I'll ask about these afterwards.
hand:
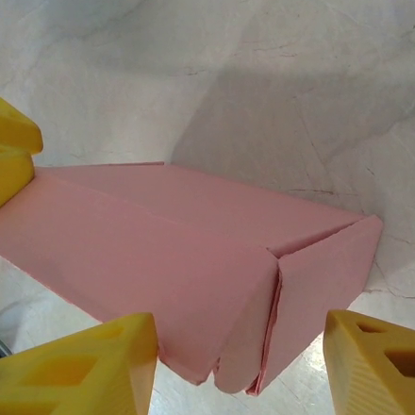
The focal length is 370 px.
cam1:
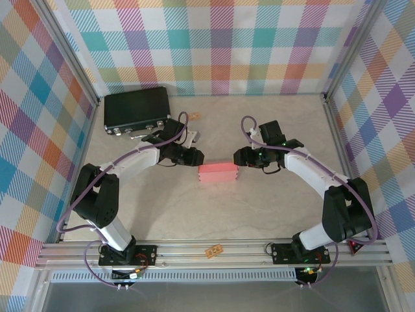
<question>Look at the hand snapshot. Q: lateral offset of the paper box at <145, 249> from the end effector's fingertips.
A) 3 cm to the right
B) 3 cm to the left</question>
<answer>B</answer>
